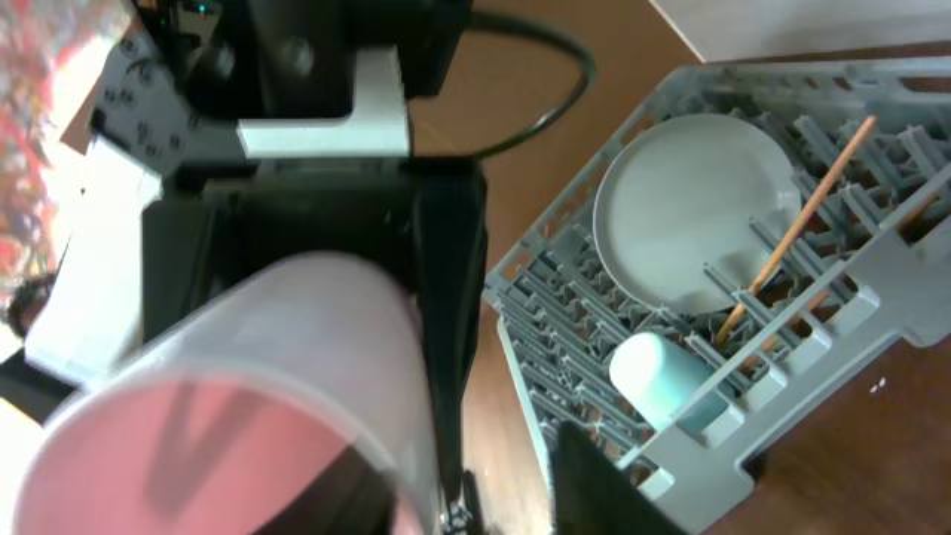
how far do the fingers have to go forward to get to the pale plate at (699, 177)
~37.9 centimeters
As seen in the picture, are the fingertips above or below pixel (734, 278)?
Below
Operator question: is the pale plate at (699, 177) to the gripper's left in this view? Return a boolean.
False
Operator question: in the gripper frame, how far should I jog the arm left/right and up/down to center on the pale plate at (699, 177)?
21.3 centimeters to the right, 4.1 centimeters down
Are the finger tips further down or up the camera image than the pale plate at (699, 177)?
Down
